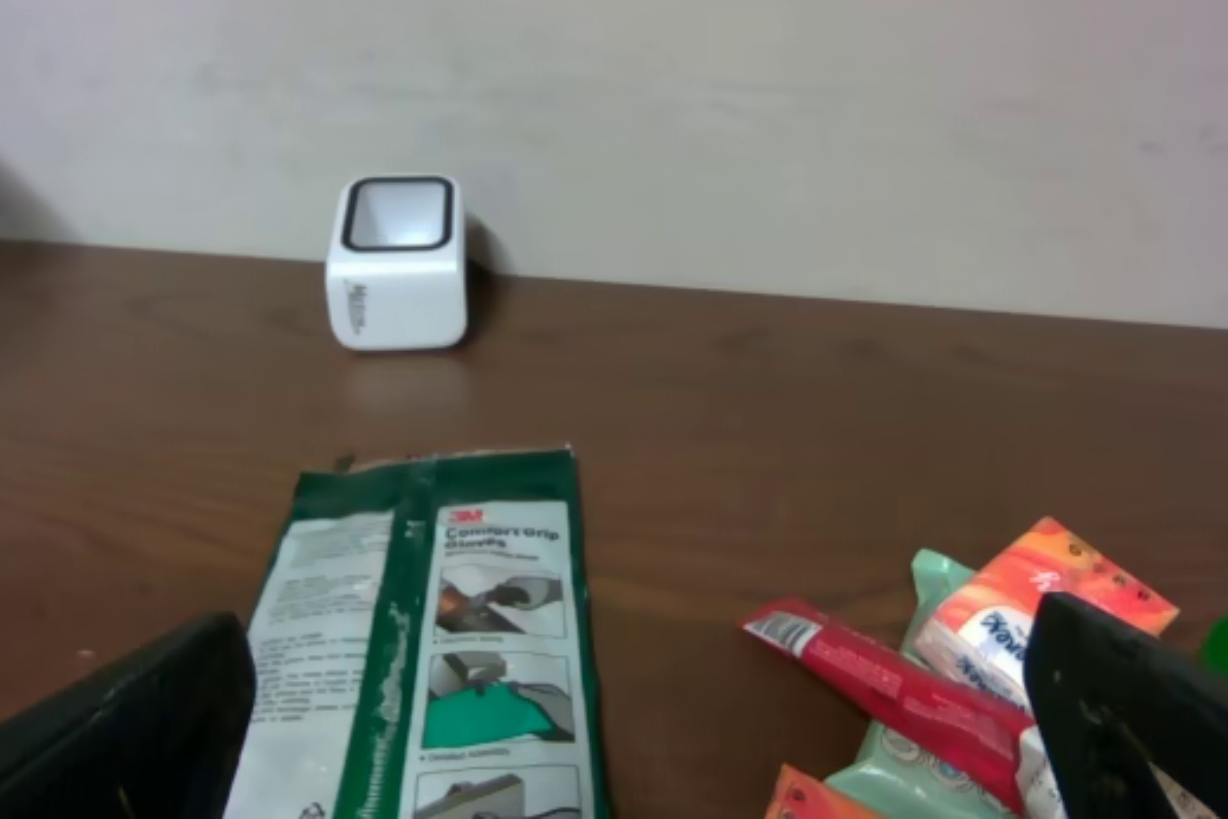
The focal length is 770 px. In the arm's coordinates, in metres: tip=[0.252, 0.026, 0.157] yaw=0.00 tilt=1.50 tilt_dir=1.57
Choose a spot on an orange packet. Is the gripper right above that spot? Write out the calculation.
Orange packet: at (1044, 564)
Where the gripper would land: below the picture
Gap right in the picture ~ 0.149 m
Gap up in the picture ~ 0.145 m
Picture right, in the arm's axes = (cos(yaw), sin(yaw)) = (cos(0.00), sin(0.00)) = (1.000, 0.000)
Picture up, in the arm's axes = (-sin(yaw), cos(yaw)) = (0.000, 1.000)
Move = gap right * picture right + gap up * picture up = 0.149 * (1.000, 0.000) + 0.145 * (0.000, 1.000) = (0.149, 0.145) m
Target = tip + move = (0.252, 0.026) + (0.149, 0.145) = (0.401, 0.171) m
Length of the move = sqrt(0.149**2 + 0.145**2) = 0.208 m
Lined up (within 0.02 m)? 0.208 >= 0.02, so no
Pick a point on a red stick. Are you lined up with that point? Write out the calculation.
Red stick: at (881, 692)
Where the gripper would land: below the picture
Gap right in the picture ~ 0.088 m
Gap up in the picture ~ 0.118 m
Picture right, in the arm's axes = (cos(yaw), sin(yaw)) = (cos(0.00), sin(0.00)) = (1.000, 0.000)
Picture up, in the arm's axes = (-sin(yaw), cos(yaw)) = (0.000, 1.000)
Move = gap right * picture right + gap up * picture up = 0.088 * (1.000, 0.000) + 0.118 * (0.000, 1.000) = (0.088, 0.118) m
Target = tip + move = (0.252, 0.026) + (0.088, 0.118) = (0.340, 0.144) m
Length of the move = sqrt(0.088**2 + 0.118**2) = 0.147 m
Lined up (within 0.02 m)? 0.147 >= 0.02, so no
